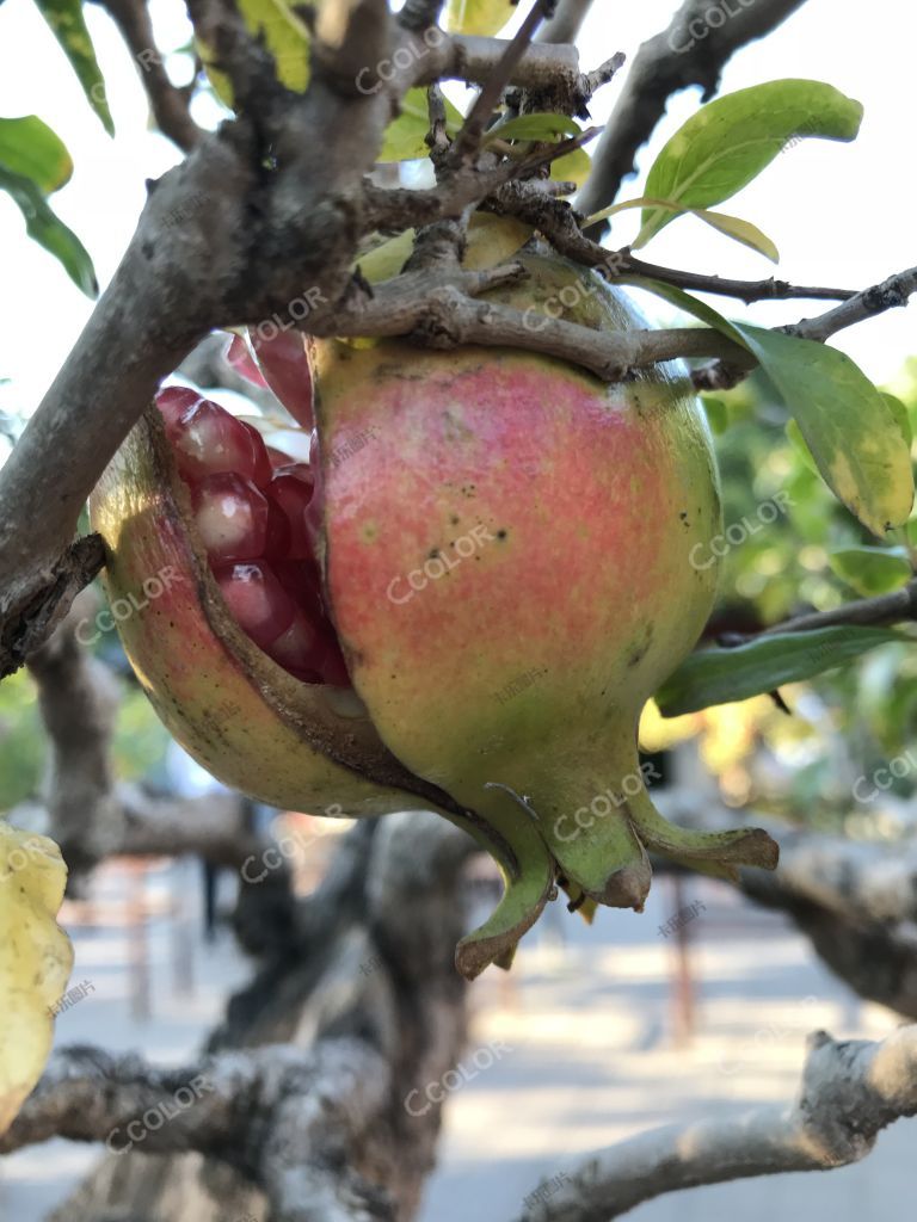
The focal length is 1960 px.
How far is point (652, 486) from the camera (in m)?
0.240
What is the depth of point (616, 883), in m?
0.247
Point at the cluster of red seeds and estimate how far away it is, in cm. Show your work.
Location: (257, 532)
Edges: (186, 389), (322, 682)
Apparent span = √((322 - 186)² + (682 - 389)²) = 323 px
True span ≈ 4.3 cm
Distance from the camera = focal length · true span / apparent span = 1960 · 4.3 / 323 = 26.1 cm
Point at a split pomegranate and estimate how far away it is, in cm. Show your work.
Location: (434, 592)
Edges: (140, 426), (775, 855)
Apparent span = √((775 - 140)² + (855 - 426)²) = 766 px
True span ≈ 9.6 cm
Distance from the camera = focal length · true span / apparent span = 1960 · 9.6 / 766 = 24.6 cm
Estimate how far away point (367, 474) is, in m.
0.232
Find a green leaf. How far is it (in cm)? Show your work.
Location: (763, 665)
Edges: (656, 697), (900, 633)
Apparent span = √((900 - 656)² + (697 - 633)²) = 252 px
True span ≈ 4.2 cm
Distance from the camera = focal length · true span / apparent span = 1960 · 4.2 / 252 = 32.7 cm
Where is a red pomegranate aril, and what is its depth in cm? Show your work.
Location: (211, 443)
Edges: (176, 424), (256, 467)
Apparent span = √((256 - 176)² + (467 - 424)²) = 91 px
True span ≈ 1.2 cm
Distance from the camera = focal length · true span / apparent span = 1960 · 1.2 / 91 = 25.8 cm
